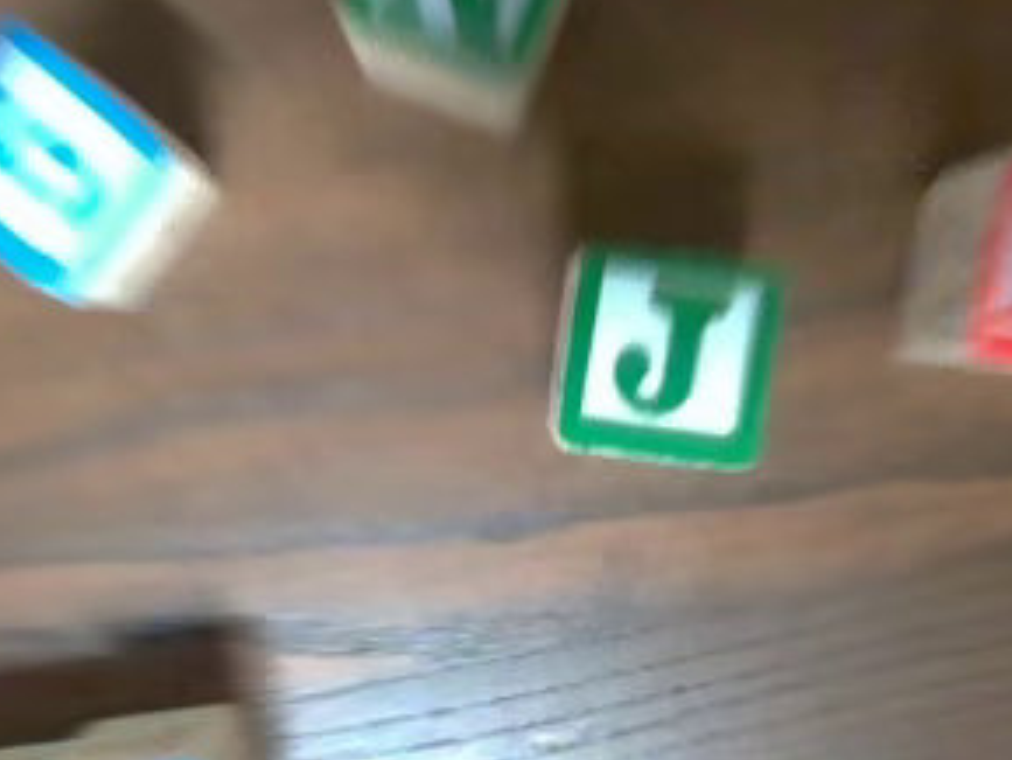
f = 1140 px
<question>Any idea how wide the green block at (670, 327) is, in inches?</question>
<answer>1 inch</answer>
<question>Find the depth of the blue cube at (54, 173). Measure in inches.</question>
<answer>7 inches</answer>
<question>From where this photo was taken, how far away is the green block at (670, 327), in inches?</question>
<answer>6 inches</answer>
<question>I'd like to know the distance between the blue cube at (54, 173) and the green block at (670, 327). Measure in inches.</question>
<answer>4 inches</answer>
